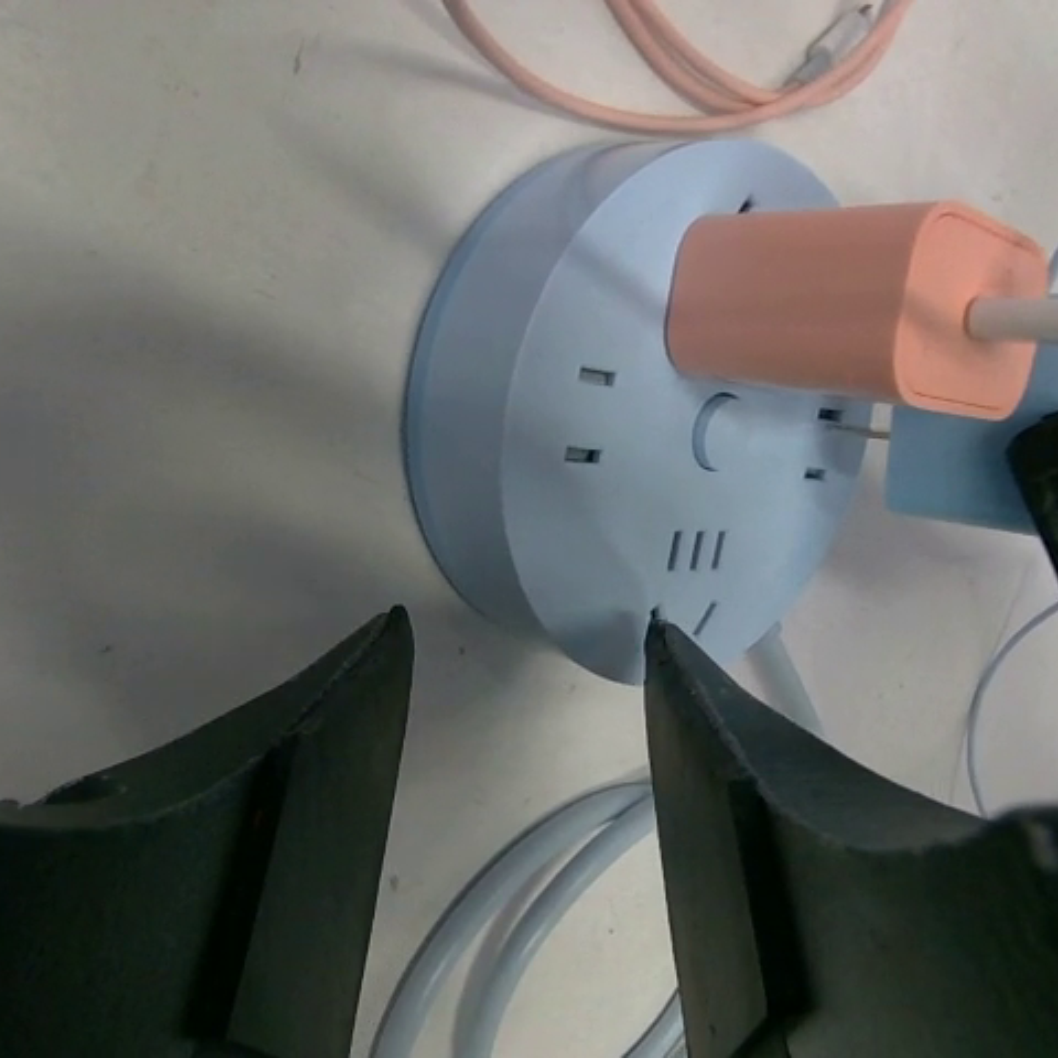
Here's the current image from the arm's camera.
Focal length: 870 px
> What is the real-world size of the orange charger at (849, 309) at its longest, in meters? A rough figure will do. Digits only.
0.05
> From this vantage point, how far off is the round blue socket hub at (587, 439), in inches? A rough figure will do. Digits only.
6
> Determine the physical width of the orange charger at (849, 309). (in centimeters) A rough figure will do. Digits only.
3
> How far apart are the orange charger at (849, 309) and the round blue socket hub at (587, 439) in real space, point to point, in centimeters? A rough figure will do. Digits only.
5
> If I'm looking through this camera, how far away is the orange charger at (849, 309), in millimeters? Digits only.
120
